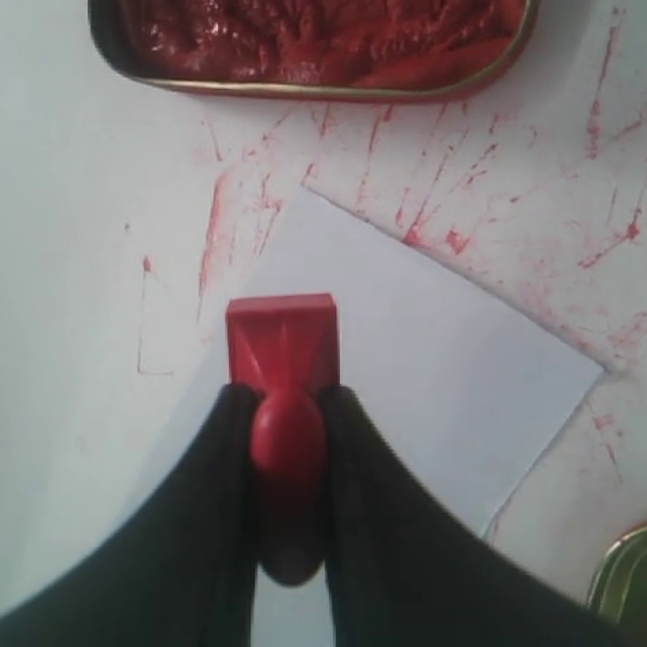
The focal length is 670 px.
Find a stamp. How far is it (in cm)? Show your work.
Pixel: (281, 337)
Endpoints: (280, 297), (297, 583)
Size in pixels = √((297 − 280)² + (583 − 297)²) = 287 px
Real size ≈ 4.5 cm
Depth = focal length × real size ÷ size in pixels = 670 × 4.5 ÷ 287 = 10.5 cm
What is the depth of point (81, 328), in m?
0.246
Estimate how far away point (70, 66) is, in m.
0.240
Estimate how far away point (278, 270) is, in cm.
21.5
